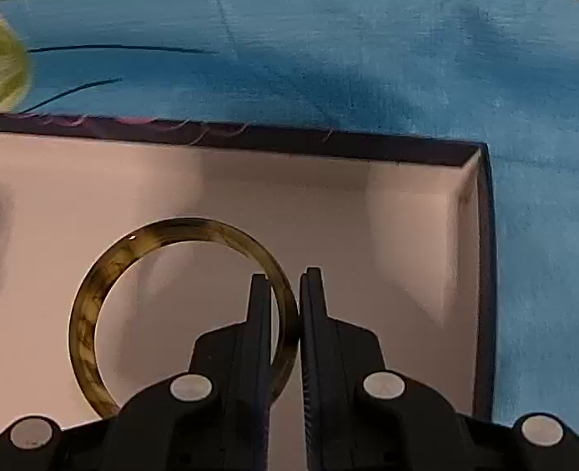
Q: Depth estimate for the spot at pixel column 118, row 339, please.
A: About 18.1 cm.
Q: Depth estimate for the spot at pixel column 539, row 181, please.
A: About 19.4 cm.
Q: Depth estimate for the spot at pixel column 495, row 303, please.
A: About 13.9 cm.
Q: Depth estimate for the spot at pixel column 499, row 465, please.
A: About 6.9 cm.
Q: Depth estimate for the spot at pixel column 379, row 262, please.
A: About 18.7 cm.
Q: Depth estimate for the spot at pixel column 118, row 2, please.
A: About 25.3 cm.
